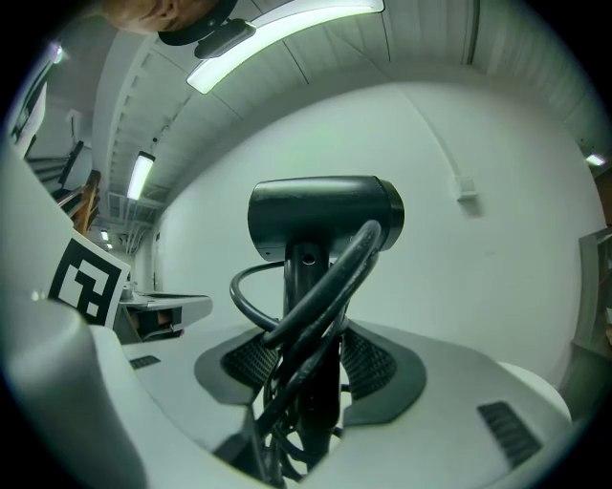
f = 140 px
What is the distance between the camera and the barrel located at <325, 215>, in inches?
About 3.9 in.
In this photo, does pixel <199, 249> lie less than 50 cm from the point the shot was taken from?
No.
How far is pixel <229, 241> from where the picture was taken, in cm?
About 90.2 cm.
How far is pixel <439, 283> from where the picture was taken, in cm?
About 40.5 cm.
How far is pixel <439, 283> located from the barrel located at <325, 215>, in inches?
About 22.9 in.
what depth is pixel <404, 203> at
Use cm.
About 49.3 cm.
